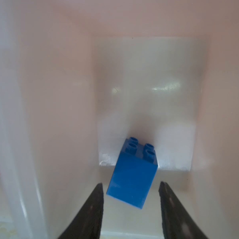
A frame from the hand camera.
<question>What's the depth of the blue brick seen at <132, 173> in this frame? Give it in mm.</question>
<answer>109 mm</answer>
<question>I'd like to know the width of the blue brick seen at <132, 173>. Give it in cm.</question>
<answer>3.2 cm</answer>
